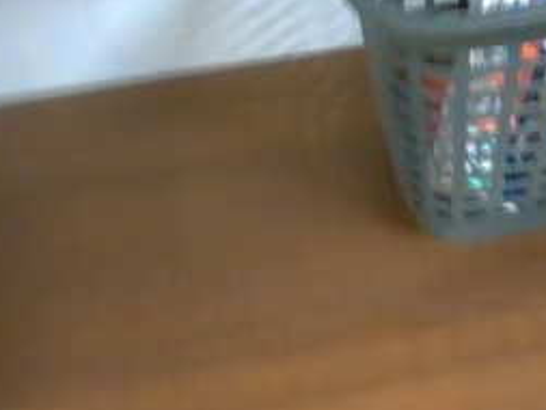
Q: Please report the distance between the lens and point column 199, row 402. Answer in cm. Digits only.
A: 59.8
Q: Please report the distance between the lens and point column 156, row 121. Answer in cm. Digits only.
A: 84.7
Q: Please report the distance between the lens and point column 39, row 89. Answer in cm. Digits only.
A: 91.0
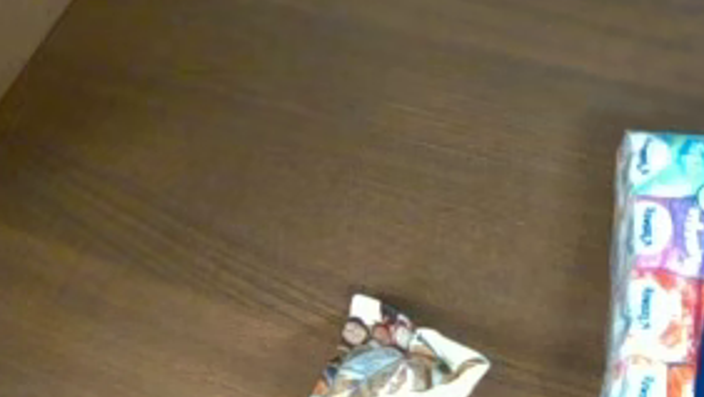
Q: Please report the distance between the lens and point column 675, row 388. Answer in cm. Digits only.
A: 44.2
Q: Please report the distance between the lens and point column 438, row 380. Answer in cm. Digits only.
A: 46.1
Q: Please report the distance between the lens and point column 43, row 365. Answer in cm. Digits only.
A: 57.4
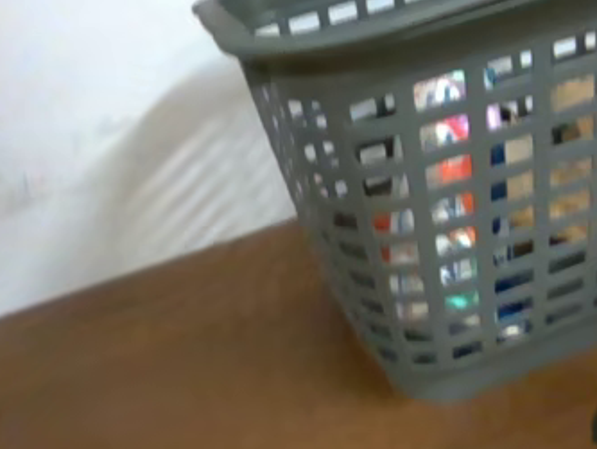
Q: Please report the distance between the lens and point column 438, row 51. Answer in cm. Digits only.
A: 26.0
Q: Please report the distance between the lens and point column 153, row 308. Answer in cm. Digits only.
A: 60.9
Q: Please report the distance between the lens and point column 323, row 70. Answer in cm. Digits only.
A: 26.4
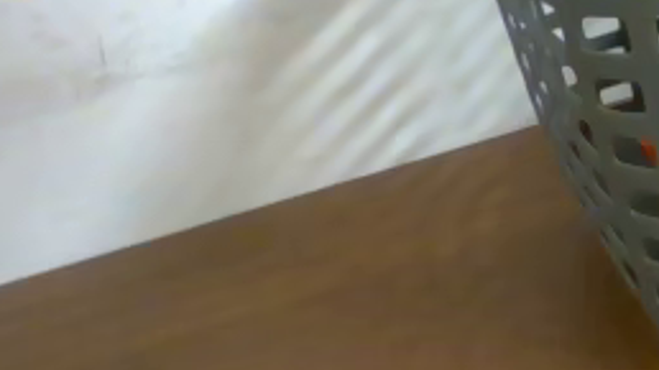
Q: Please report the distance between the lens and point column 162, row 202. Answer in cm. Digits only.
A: 65.0
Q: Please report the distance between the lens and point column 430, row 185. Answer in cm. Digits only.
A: 59.3
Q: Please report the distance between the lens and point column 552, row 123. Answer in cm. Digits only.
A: 39.8
